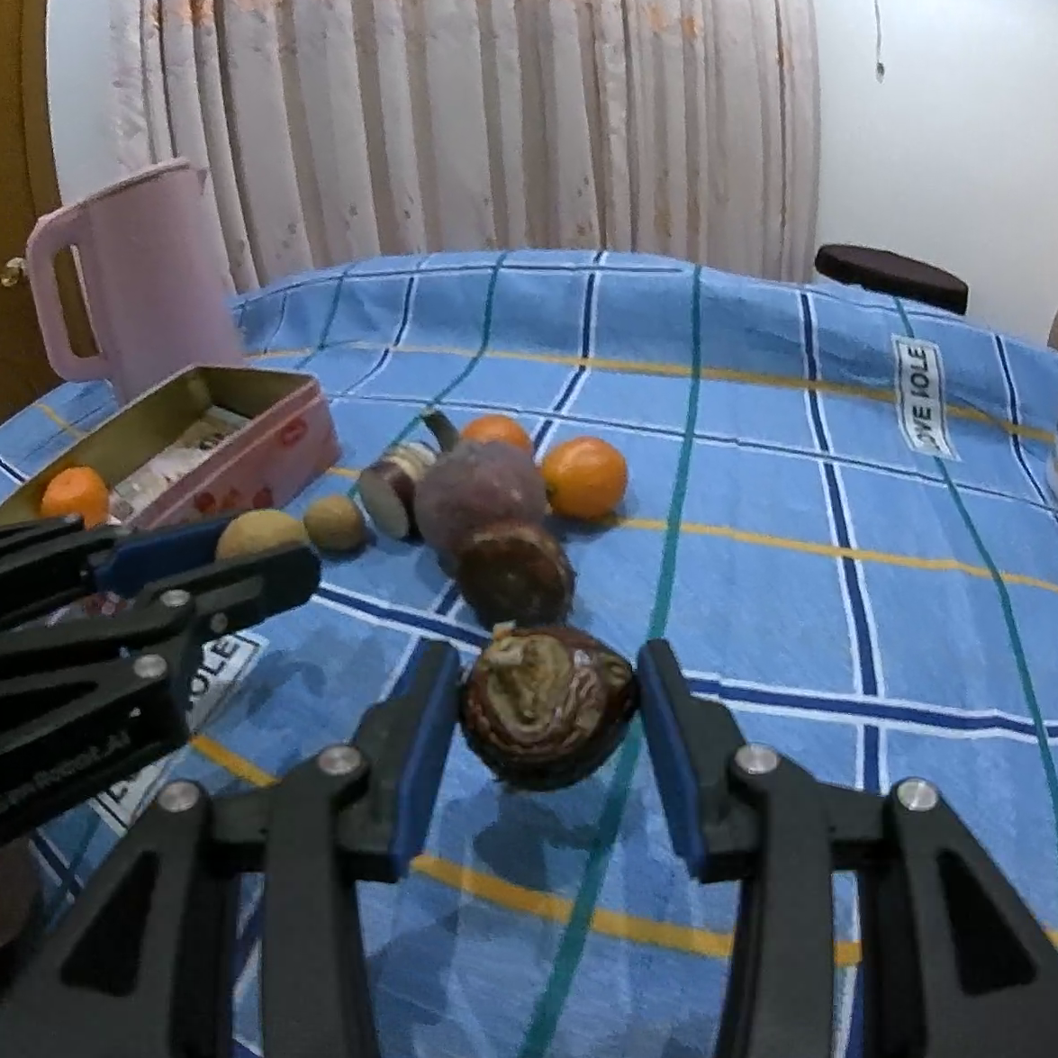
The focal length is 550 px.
If you scanned the image starting at its left edge, which would you reach last, the small yellow-green fruit at pixel x=262, y=529 or the dark brown wrinkled fruit at pixel x=547, y=700?
A) the small yellow-green fruit
B) the dark brown wrinkled fruit
=> B) the dark brown wrinkled fruit
Pick the item nearer the photo's right edge: the dark brown wrinkled fruit at pixel x=547, y=700 or the small yellow-green fruit at pixel x=262, y=529?
A) the dark brown wrinkled fruit
B) the small yellow-green fruit
=> A) the dark brown wrinkled fruit
If you crop this photo from the bottom edge upward, is the small yellow-green fruit at pixel x=262, y=529 the last of the two to be cut away, compared with the dark brown wrinkled fruit at pixel x=547, y=700?
A) yes
B) no
=> A) yes
